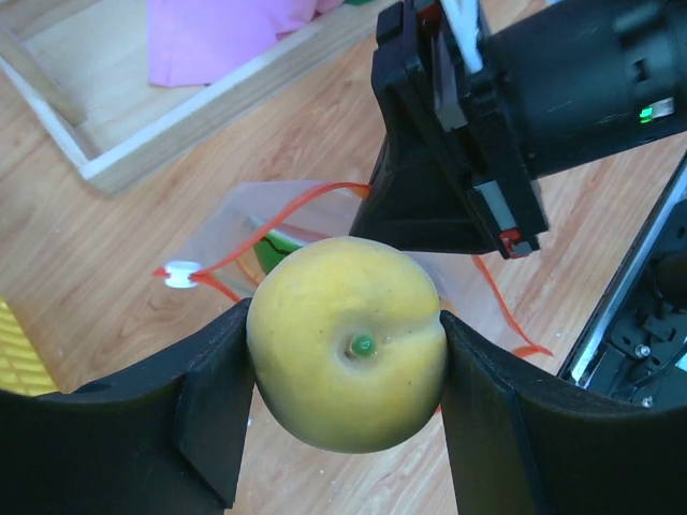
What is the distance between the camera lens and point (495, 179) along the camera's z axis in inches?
5.64

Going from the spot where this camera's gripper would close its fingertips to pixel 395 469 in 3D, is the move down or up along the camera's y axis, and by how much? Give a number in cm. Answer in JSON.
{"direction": "down", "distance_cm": 17.9}

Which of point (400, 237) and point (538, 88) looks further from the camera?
point (400, 237)

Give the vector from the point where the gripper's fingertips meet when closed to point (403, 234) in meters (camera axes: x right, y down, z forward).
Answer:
(0.027, -0.032, 0.058)

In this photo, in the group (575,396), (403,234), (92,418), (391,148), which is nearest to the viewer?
(92,418)

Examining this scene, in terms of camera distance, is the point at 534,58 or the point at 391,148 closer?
the point at 534,58

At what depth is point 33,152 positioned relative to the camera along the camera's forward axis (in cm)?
44.5

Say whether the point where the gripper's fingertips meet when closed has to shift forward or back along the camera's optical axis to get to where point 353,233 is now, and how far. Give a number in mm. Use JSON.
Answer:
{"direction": "forward", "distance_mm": 71}

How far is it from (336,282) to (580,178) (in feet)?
1.53

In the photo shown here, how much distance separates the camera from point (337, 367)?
0.354ft

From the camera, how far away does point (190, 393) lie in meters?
0.08

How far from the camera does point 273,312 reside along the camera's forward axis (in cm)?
11.4

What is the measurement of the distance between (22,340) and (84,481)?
41.8 cm

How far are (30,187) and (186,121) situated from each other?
185 millimetres

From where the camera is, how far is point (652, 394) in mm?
420

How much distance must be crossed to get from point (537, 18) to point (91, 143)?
0.46 m

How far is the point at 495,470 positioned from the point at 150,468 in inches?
2.54

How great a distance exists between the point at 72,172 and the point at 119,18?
7.64 inches

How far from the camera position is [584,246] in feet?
1.51

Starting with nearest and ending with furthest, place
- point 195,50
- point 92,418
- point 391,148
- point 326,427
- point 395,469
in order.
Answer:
1. point 92,418
2. point 326,427
3. point 391,148
4. point 395,469
5. point 195,50

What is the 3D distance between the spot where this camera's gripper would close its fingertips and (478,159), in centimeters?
7.4

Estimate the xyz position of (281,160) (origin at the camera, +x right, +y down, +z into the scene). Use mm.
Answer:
(-75, -111, 461)

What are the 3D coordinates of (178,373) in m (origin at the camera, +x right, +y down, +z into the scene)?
(-0.033, 0.022, 0.081)

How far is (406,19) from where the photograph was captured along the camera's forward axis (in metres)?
0.14

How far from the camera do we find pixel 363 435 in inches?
4.24

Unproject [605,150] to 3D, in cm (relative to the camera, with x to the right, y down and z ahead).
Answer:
(8.7, -3.8, 14.1)

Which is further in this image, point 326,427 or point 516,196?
point 516,196
